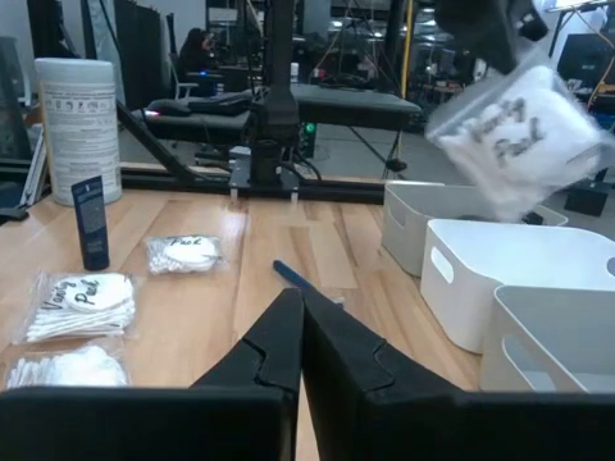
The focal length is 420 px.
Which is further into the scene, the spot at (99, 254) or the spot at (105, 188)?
The spot at (105, 188) lies farther out.
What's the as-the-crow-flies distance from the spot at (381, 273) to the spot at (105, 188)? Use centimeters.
43.1 cm
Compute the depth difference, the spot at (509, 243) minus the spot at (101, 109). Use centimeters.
Something like -11.9 cm.
